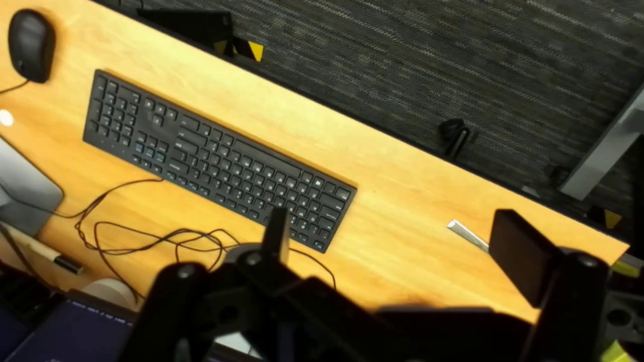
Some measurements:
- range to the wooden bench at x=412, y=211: 56 cm
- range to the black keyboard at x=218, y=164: 60 cm
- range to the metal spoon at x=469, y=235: 56 cm
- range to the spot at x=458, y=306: 61 cm
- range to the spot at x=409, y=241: 59 cm
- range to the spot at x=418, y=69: 124 cm
